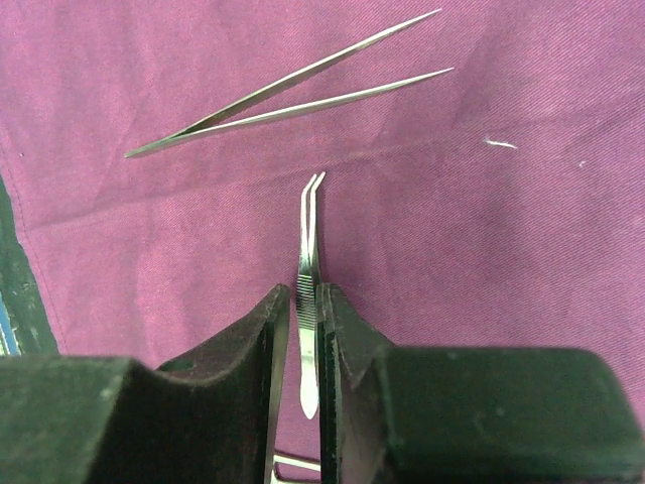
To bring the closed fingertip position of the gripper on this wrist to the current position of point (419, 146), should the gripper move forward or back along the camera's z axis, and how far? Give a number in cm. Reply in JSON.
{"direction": "back", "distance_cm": 2.1}

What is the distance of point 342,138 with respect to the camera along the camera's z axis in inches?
5.41

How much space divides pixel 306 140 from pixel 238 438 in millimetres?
106

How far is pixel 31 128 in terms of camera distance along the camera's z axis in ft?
0.625

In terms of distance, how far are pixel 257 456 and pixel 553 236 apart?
104mm

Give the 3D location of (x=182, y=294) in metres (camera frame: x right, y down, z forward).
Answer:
(-0.063, 0.022, 0.178)

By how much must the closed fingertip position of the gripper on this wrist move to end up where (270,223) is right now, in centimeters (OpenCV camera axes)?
(-1.2, -2.5, 0.5)

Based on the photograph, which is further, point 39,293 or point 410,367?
point 39,293

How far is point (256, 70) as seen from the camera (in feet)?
0.471

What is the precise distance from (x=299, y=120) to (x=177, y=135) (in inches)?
2.14

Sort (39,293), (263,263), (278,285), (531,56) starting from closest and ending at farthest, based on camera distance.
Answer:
1. (531,56)
2. (278,285)
3. (263,263)
4. (39,293)

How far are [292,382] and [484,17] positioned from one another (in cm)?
14.8

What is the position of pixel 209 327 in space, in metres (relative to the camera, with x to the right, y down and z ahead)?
(-0.051, 0.036, 0.176)

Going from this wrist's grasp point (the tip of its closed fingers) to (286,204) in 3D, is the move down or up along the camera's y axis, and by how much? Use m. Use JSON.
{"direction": "up", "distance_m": 0.032}

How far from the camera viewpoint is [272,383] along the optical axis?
0.094 meters

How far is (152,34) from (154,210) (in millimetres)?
71

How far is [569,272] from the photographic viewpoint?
0.120 m

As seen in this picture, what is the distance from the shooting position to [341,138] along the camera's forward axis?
0.452ft

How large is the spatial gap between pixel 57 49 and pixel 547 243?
21.4 centimetres

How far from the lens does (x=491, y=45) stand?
0.115m

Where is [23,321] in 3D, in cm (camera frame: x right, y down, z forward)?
(-17.7, 4.4, 23.1)

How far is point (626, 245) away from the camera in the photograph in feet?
0.373

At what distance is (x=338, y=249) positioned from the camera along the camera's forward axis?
147mm

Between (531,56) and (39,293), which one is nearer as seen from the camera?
(531,56)

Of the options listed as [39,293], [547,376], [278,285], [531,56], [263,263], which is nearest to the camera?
[547,376]

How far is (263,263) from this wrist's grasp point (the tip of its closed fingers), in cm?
2.1
